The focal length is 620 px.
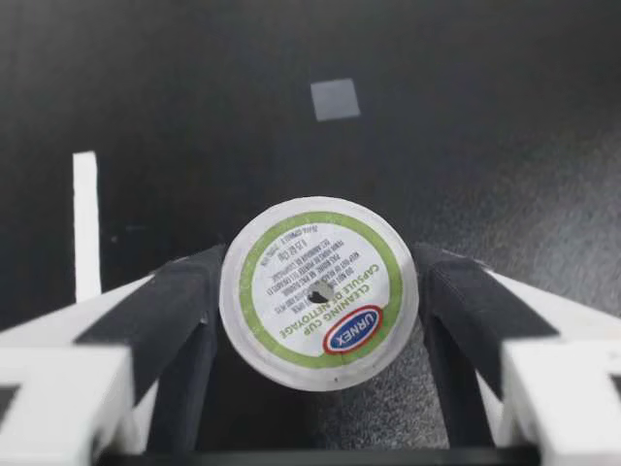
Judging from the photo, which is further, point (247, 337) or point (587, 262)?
point (587, 262)

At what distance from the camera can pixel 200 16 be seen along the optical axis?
245mm

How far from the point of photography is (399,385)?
7.95 inches

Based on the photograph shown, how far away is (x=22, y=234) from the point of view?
21.6 cm

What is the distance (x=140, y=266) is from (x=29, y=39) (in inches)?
4.10

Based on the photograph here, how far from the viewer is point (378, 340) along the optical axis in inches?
4.58

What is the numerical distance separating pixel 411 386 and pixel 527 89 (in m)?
0.123

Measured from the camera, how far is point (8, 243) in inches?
8.45

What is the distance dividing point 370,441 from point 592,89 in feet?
0.517

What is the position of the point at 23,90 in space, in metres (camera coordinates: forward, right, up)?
(0.233, -0.115, 0.052)

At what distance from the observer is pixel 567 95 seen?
9.45 inches

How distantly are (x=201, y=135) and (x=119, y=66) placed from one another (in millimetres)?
44

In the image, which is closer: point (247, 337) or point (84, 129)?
point (247, 337)

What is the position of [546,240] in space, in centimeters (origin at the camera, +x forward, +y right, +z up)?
(22.1, 7.7, -0.4)

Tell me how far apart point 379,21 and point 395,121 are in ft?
0.146

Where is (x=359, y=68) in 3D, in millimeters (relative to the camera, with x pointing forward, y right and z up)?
(240, 11, 63)

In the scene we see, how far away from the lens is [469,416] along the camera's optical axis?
0.320ft

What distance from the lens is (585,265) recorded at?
21.8 cm

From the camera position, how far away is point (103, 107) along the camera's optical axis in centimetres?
23.2
